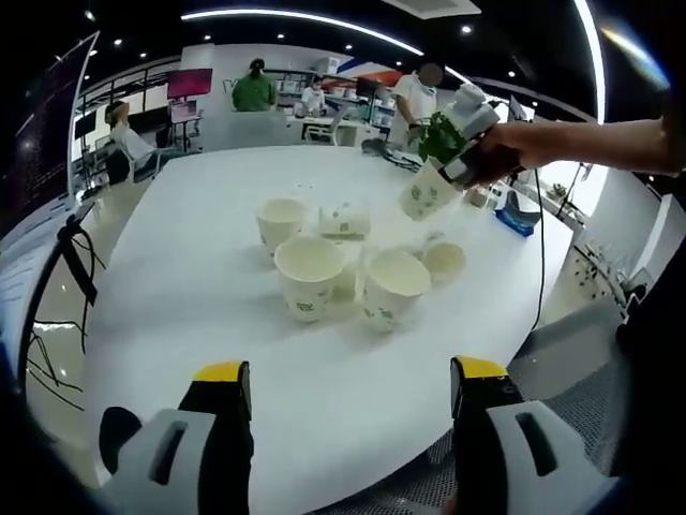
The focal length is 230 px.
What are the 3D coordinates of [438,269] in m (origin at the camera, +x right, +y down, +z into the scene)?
(0.153, 0.020, 0.366)

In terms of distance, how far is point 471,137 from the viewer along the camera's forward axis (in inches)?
10.00

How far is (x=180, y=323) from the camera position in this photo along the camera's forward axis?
0.218 metres

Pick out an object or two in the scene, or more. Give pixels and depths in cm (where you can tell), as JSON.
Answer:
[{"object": "large white round-edged table", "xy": [193, 279], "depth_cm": 27.7}, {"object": "long curved light strip", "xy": [267, 12]}]

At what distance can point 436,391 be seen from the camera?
21.3 cm

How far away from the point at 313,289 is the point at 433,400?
0.596 ft

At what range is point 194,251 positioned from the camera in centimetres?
32.3

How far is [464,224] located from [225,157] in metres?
0.927

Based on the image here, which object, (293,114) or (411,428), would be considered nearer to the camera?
(411,428)

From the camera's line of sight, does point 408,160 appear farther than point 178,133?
No

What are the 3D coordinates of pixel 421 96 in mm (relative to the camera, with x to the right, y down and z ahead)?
(503, -1123, 1221)

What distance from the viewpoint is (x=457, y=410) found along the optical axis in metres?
0.070

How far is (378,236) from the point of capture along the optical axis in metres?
0.450

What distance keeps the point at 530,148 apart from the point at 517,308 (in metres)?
0.292

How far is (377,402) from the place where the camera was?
0.198m

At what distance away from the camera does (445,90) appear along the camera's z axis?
14.294 ft

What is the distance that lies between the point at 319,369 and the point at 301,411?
52 mm

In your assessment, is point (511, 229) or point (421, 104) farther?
point (421, 104)
